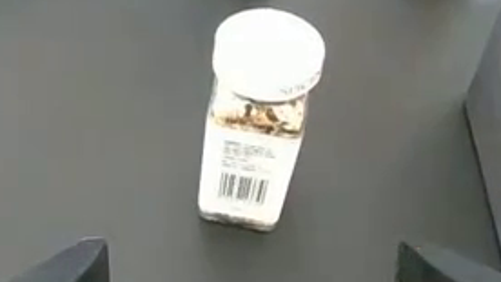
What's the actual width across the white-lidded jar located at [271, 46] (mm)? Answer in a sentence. To fit around the white-lidded jar located at [271, 46], the fingers should spread 41 mm.
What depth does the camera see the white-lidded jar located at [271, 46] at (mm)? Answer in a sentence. Looking through the camera, the white-lidded jar located at [271, 46] is about 241 mm away.
